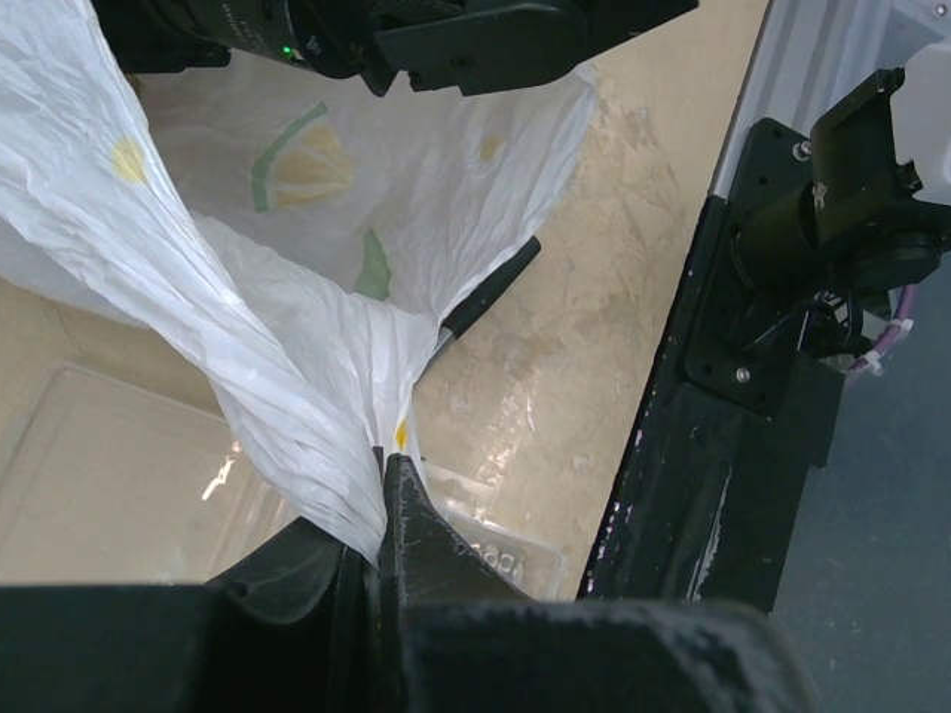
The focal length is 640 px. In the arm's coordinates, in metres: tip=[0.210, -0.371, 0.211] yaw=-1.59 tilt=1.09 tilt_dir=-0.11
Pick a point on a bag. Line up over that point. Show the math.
Bag: at (314, 236)
Going straight down, the gripper lands at: (333, 494)
Gap right in the image ≈ -0.016 m
Gap up in the image ≈ 0.137 m
Image right, in the arm's axes = (cos(yaw), sin(yaw)) = (cos(-1.59), sin(-1.59)) = (-0.019, -1.000)
Image up, in the arm's axes = (-sin(yaw), cos(yaw)) = (1.000, -0.019)
Move = gap right × image right + gap up × image up = -0.016 × (-0.019, -1.000) + 0.137 × (1.000, -0.019) = (0.137, 0.013) m
New position = tip + move = (0.210, -0.371) + (0.137, 0.013) = (0.347, -0.358) m
Length of the move = √(0.137² + 0.013²) = 0.138 m
Already lined up (within 0.02 m)? 0.138 ≥ 0.02, so no
